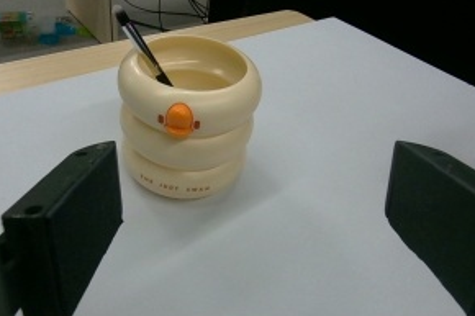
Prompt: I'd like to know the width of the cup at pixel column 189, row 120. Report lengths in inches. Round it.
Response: 4

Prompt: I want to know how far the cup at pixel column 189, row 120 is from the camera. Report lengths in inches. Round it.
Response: 9

